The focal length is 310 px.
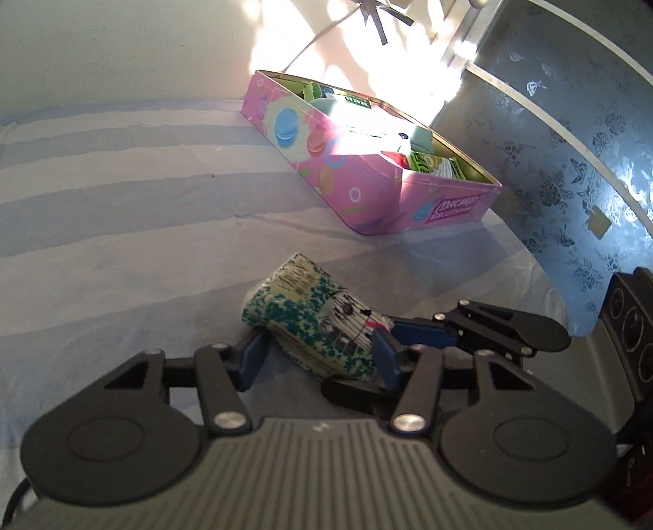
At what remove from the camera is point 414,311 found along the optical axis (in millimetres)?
230

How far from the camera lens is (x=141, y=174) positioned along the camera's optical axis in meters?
0.219

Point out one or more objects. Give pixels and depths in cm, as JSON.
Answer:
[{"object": "small tissue pack", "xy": [314, 322], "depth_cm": 14.6}, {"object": "striped blue-and-white cloth", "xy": [122, 196], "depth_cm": 19.3}, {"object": "open pink biscuit tin", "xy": [368, 191], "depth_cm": 25.0}, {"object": "patterned silver panel", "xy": [554, 160], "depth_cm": 49.6}]

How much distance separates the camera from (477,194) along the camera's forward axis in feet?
1.149

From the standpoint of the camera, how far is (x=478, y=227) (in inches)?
16.73

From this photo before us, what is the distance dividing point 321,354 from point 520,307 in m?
0.312

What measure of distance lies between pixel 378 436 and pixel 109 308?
14.8 centimetres

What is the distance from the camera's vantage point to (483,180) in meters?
0.435

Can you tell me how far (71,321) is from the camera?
4.64 inches

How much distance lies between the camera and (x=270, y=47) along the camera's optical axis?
0.411 meters

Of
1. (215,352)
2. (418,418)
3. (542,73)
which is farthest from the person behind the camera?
(542,73)

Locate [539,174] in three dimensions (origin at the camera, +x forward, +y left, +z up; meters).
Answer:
(0.535, -0.496, 0.200)

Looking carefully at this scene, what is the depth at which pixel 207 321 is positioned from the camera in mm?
156

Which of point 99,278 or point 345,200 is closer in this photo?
point 99,278

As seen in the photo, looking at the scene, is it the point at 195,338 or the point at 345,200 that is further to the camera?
the point at 345,200

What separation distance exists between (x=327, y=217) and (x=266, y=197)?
0.057 metres

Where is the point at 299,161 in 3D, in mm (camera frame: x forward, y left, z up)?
(313, 22, 109)
